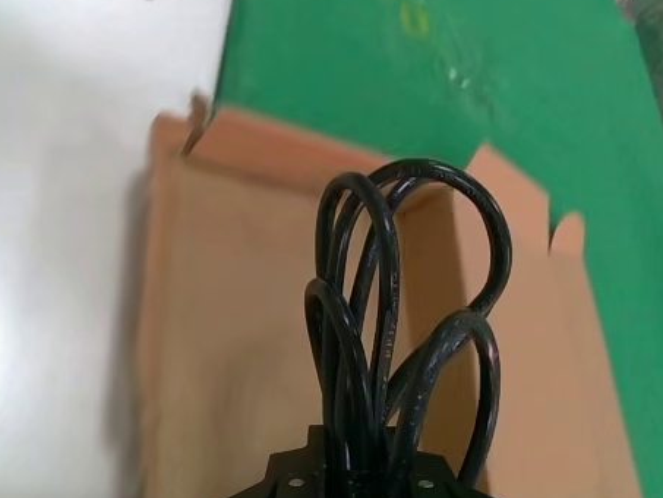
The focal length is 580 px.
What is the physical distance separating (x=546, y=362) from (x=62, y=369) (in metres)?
0.353

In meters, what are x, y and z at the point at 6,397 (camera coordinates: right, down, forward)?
(-0.153, 0.070, 0.264)

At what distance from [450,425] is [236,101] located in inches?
10.13

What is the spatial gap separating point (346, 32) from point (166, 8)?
158 millimetres

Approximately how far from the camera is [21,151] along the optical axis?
0.309m

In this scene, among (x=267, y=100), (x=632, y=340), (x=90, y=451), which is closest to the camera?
(x=90, y=451)

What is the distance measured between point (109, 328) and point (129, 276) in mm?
32

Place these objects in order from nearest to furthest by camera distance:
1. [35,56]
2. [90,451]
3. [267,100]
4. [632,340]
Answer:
[90,451] < [35,56] < [267,100] < [632,340]

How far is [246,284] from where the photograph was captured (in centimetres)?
34.6

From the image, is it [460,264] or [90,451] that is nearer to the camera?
[90,451]

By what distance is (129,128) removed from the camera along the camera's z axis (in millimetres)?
349

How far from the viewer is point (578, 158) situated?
623mm

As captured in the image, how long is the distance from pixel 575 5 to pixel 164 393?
0.742 meters

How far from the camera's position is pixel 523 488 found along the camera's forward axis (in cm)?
37.3

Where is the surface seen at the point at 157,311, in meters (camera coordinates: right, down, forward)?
(-0.087, 0.031, 0.283)

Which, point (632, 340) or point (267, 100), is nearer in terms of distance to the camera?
point (267, 100)

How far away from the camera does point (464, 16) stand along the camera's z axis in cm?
60.3

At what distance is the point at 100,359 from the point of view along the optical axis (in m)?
0.292

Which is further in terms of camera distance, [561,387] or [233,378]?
[561,387]

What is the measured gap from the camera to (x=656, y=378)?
550 millimetres

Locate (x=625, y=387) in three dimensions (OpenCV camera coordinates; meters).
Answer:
(0.264, 0.124, 0.522)

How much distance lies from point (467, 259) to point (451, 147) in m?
0.155

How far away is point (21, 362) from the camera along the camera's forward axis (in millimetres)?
273
